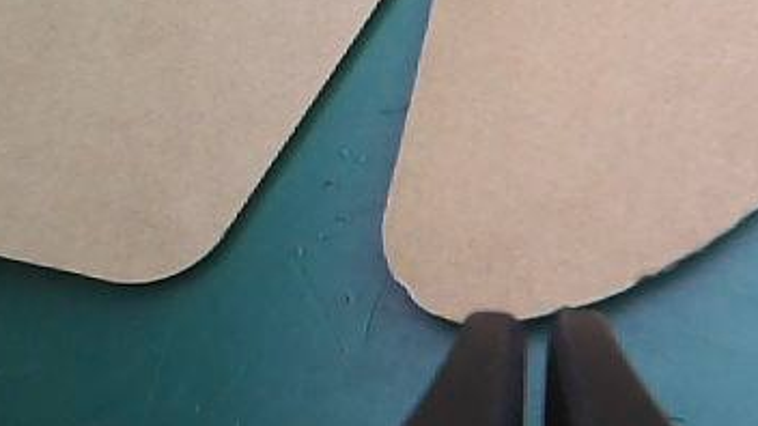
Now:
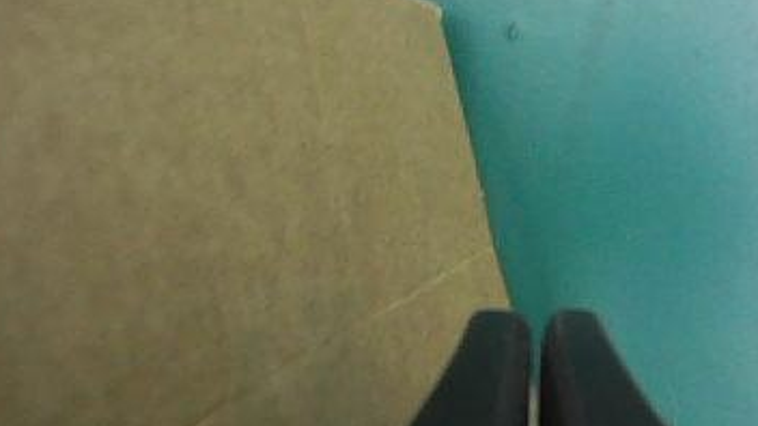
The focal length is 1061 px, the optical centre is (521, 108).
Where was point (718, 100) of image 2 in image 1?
out of view
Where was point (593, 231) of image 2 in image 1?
out of view
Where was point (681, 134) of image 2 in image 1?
out of view
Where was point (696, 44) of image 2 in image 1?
out of view
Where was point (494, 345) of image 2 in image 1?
on the gripper
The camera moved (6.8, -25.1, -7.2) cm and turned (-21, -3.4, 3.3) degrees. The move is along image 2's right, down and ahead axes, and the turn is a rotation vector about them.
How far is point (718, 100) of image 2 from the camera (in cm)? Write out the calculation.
Match in image 1: out of view, so can't triangulate
Depth by eye ~ 25.9 cm
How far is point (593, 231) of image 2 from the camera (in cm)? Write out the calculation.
Match in image 1: out of view, so can't triangulate
Depth by eye ~ 26.4 cm
